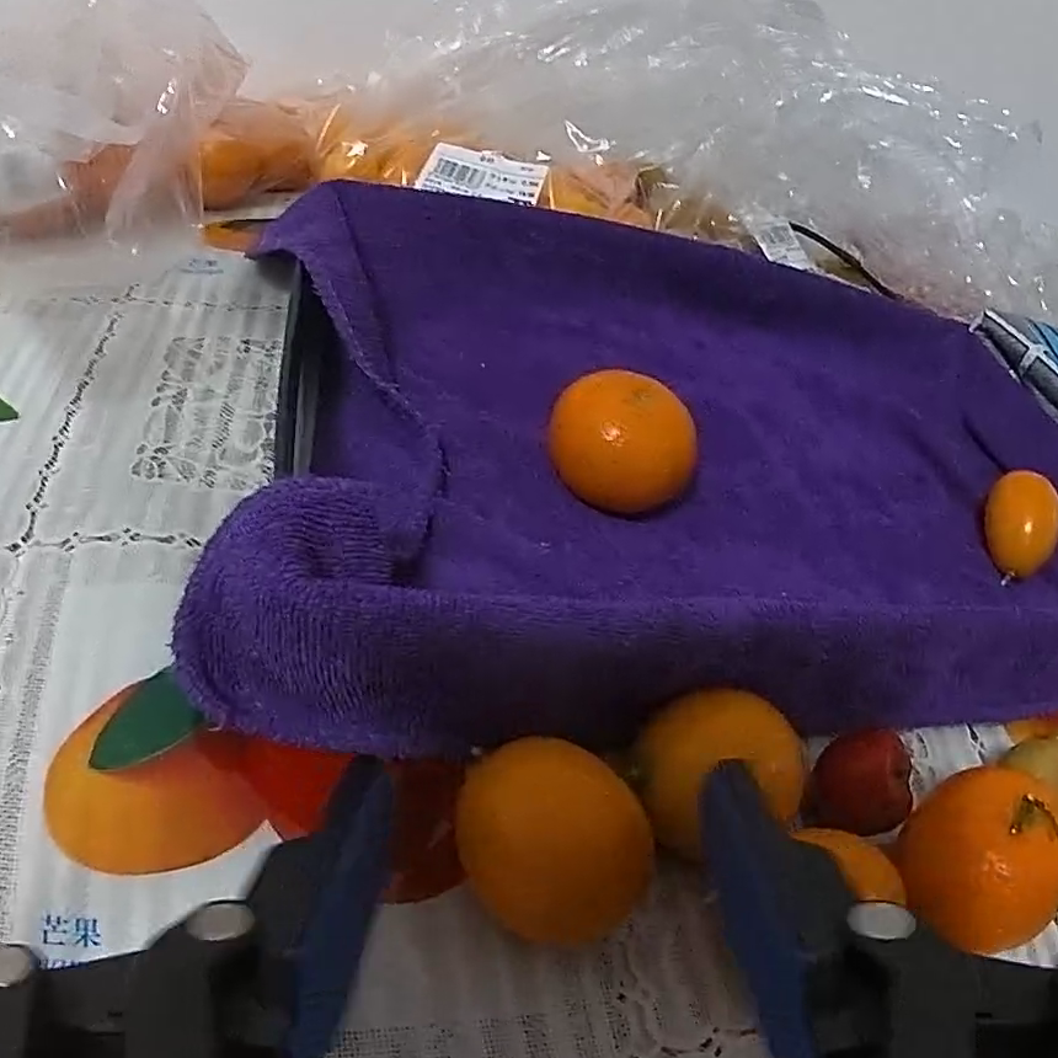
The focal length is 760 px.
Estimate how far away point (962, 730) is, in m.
0.189
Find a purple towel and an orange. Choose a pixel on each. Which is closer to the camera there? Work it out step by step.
Purple towel: pixel (413, 598), depth: about 12.0 cm
Orange: pixel (619, 432), depth: about 18.6 cm
Comparison: 12.0 < 18.6
Closer to the camera: purple towel
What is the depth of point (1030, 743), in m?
0.164
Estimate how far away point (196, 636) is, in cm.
12.4
